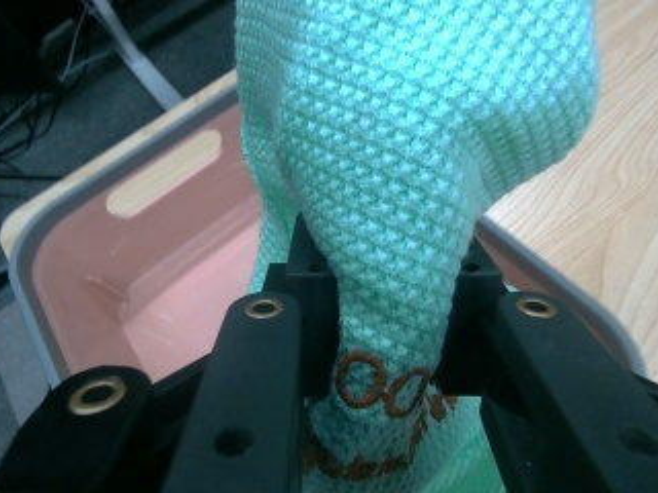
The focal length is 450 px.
Find a teal waffle-weave cloth and give the pixel.
Answer:
(422, 144)
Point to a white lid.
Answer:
I don't see any white lid in this image.
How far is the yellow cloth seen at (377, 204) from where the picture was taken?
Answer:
This image doesn't seem to have a yellow cloth in it.
